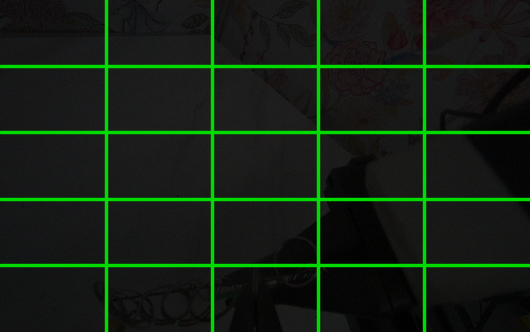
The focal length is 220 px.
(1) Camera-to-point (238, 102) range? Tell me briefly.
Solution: 50.6 centimeters, roughly.
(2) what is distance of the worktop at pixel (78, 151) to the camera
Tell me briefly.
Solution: Looks like 25.7 centimeters.
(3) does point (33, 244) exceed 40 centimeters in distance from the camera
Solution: No.
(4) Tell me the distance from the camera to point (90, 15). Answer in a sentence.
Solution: I'd estimate 41.7 centimeters.
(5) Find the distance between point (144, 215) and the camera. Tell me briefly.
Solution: About 24.9 centimeters from the camera.
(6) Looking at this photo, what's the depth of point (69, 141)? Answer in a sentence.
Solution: The camera is 25.8 centimeters from point (69, 141).
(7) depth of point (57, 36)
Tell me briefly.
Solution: Approximately 37.8 centimeters.
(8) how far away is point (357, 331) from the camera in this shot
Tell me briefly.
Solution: 13.7 centimeters from the camera.
